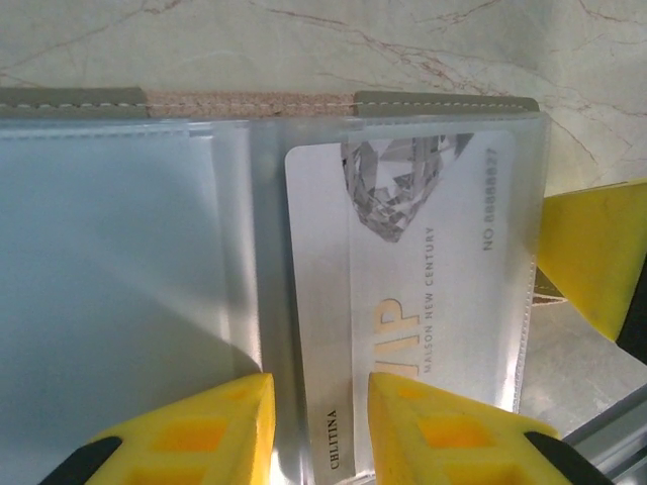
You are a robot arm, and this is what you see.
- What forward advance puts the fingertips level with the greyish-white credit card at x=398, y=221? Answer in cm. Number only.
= 1.5
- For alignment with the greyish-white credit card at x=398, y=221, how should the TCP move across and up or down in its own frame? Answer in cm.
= right: 1.7; up: 3.7
